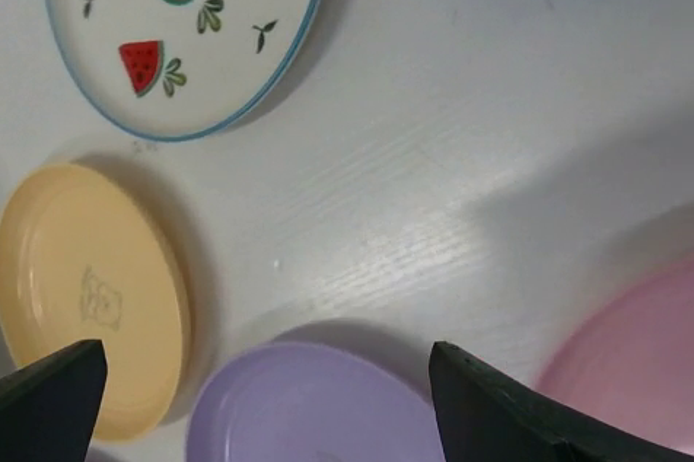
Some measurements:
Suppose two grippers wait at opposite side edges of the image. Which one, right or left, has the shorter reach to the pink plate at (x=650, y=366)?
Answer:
right
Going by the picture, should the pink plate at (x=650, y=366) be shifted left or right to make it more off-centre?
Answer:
right
